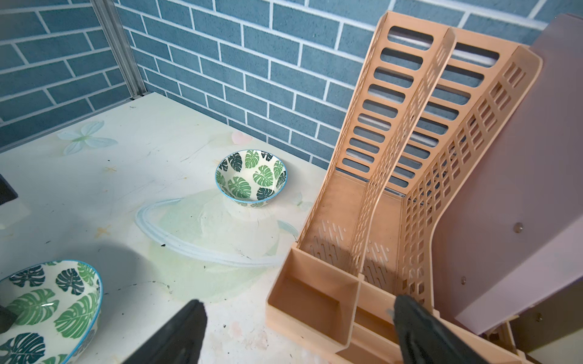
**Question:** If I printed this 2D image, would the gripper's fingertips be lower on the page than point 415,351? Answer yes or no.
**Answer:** no

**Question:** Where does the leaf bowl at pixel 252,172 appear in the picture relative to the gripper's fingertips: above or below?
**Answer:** above

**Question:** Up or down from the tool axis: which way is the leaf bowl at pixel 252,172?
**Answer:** down

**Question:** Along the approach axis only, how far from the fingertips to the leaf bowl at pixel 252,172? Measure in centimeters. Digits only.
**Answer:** 32.5

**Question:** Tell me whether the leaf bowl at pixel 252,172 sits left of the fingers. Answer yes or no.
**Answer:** yes

